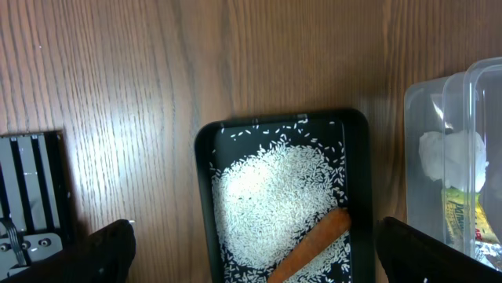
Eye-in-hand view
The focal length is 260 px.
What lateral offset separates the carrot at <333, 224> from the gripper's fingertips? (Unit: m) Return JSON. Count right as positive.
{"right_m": 0.096}

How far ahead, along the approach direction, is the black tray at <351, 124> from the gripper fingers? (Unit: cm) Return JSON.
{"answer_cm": 20.8}

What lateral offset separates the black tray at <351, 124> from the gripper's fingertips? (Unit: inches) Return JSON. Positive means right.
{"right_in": 4.6}

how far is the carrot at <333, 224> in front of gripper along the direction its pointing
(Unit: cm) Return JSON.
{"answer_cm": 15.7}

